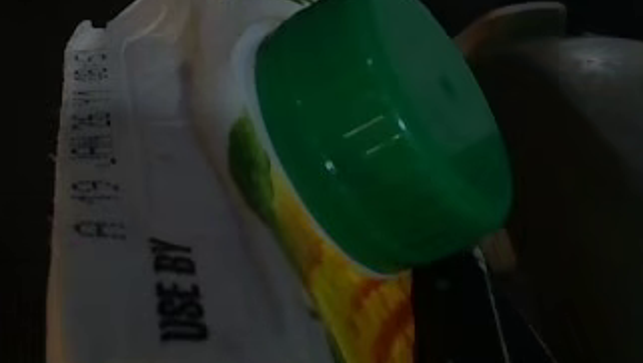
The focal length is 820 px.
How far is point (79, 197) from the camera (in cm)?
6.6
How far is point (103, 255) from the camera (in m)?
0.062
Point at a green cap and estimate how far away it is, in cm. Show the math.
Position in the image: (379, 123)
Endpoints: (314, 6), (450, 254)
Size in the image = sqrt((450 - 314)**2 + (254 - 6)**2) = 283 px
Actual size ~ 2.5 cm
Distance = focal length * actual size / size in the image = 820 * 2.5 / 283 = 7.2 cm
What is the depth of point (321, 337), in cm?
6.6
